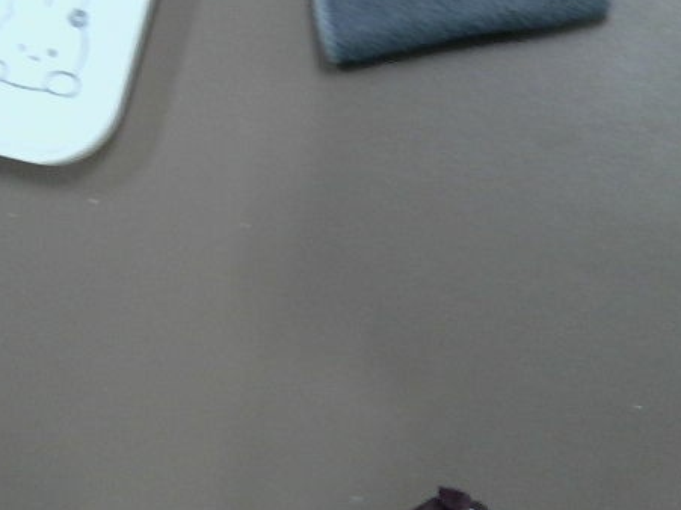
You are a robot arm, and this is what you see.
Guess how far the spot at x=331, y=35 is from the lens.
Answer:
About 30.0cm
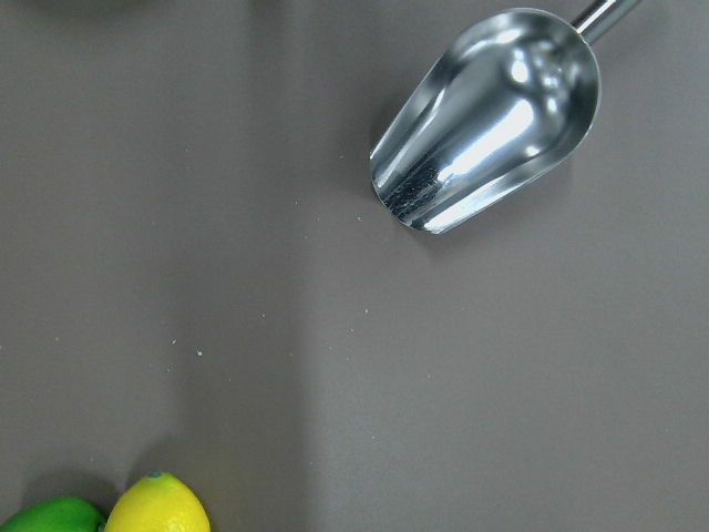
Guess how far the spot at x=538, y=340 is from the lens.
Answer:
About 35.1cm
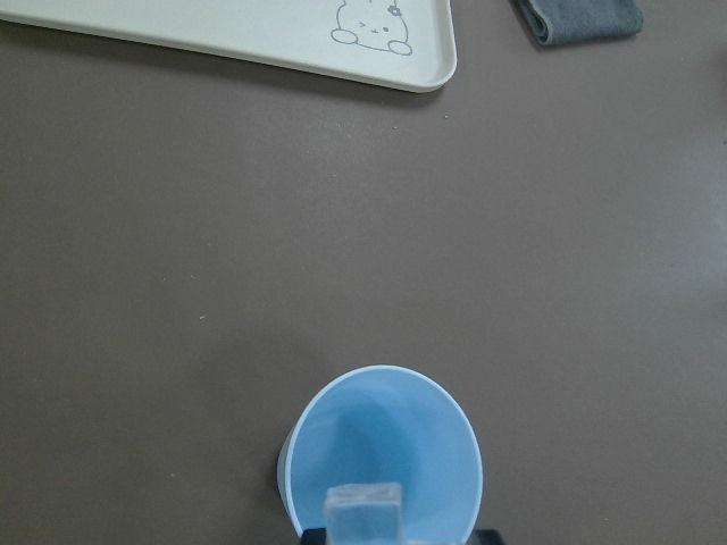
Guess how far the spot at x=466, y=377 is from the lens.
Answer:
About 30.6cm
